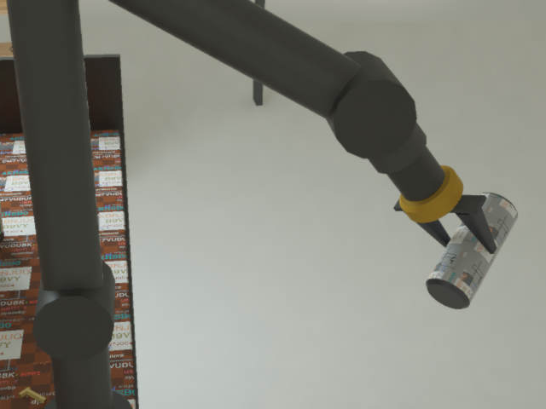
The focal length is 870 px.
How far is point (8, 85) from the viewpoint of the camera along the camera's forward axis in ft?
5.824

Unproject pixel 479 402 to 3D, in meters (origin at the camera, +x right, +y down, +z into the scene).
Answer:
(0.576, 0.554, 2.432)

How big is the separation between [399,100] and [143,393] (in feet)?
5.858

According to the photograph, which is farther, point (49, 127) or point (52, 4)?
point (49, 127)

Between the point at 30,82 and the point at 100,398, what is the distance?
0.372m

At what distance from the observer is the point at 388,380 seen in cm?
250.9

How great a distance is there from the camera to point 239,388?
96.86 inches

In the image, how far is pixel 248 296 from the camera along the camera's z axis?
9.454 feet

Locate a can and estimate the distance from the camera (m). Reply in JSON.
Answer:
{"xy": [470, 256], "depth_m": 0.947}

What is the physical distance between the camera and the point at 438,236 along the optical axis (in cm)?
98.5

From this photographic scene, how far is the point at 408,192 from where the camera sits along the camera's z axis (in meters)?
0.908

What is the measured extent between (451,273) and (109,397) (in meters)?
0.406

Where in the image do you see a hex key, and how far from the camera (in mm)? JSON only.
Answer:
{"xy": [32, 395], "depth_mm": 1078}

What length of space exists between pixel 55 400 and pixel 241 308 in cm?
180.1

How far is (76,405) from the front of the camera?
0.960 metres

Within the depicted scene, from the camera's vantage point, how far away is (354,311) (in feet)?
9.247

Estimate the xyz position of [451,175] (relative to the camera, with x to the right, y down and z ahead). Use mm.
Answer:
(188, -30, 915)
